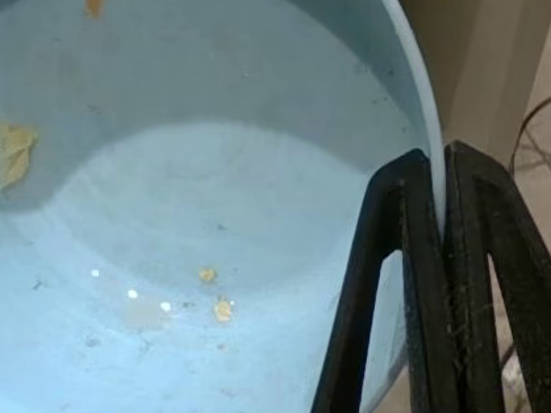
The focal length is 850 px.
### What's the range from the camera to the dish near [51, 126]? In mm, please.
187

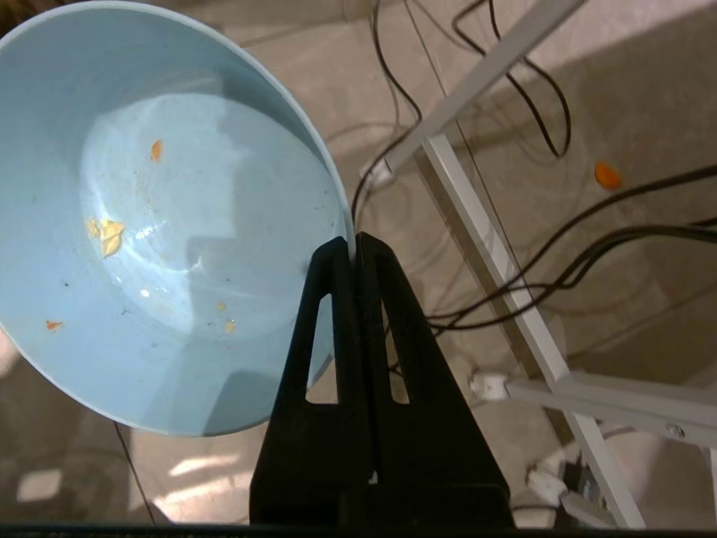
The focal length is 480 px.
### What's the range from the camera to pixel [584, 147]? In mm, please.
823

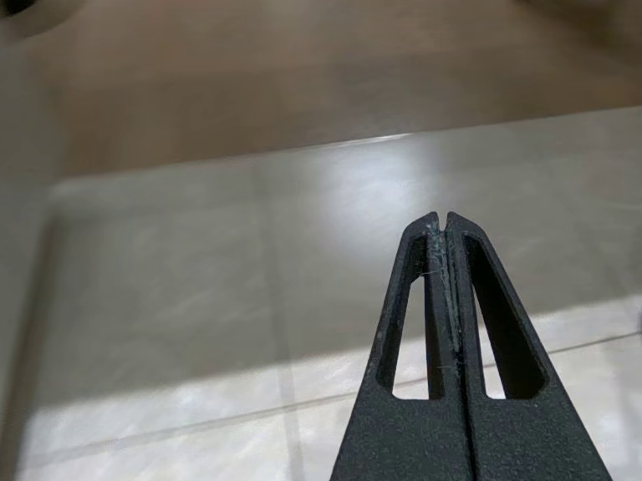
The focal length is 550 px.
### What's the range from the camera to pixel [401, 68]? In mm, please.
1513

